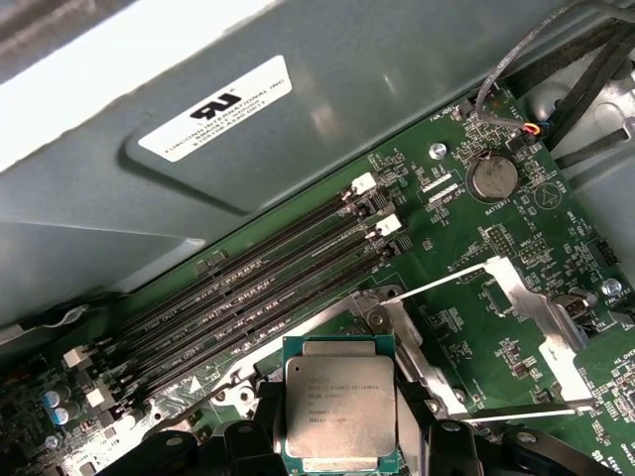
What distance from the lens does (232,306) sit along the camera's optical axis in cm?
18.3

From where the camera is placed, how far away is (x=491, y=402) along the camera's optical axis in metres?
0.179

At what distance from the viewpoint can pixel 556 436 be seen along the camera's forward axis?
0.584ft

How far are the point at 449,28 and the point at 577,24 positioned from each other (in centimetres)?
12.1

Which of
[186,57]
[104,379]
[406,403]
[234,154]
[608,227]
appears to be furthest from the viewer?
[608,227]

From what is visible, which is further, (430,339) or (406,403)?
(430,339)

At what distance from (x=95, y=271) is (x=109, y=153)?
0.093 meters

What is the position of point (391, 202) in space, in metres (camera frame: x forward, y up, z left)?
(0.180, 0.019, -0.034)

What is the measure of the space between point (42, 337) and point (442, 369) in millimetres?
185

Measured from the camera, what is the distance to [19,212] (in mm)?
69

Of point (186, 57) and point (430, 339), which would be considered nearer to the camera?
point (186, 57)

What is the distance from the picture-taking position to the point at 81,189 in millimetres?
72

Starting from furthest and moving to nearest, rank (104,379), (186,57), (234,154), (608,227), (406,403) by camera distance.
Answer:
(608,227)
(104,379)
(406,403)
(234,154)
(186,57)

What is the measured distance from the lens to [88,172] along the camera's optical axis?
0.068 m

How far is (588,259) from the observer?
0.588ft

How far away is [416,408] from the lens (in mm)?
126

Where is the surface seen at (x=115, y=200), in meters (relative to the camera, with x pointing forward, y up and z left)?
(0.085, 0.009, 0.044)

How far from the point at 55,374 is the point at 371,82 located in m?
0.196

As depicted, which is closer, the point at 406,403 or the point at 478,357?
the point at 406,403

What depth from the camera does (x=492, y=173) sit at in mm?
175

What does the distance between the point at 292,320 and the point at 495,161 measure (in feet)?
0.386

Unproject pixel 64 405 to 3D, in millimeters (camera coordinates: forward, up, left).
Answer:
(181, -76, 118)

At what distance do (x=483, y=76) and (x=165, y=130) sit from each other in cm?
15.6
